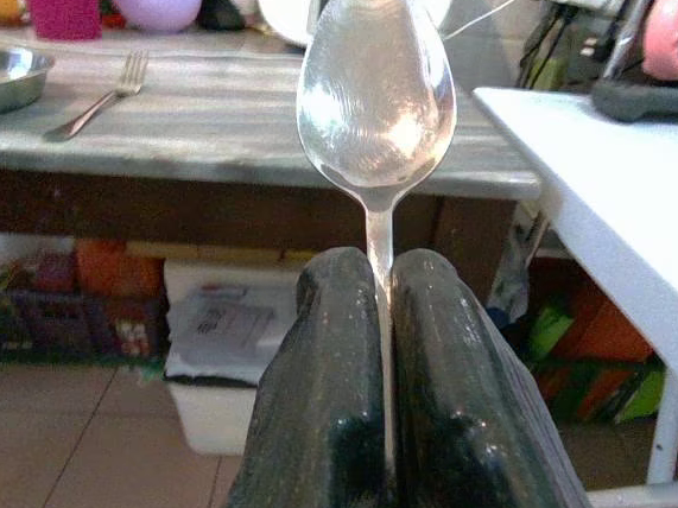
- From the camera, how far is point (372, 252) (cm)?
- Approximately 11.2 centimeters.
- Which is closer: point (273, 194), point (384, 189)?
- Point (384, 189) is closer.
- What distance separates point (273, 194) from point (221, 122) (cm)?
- About 8.7 centimeters, straight-line.
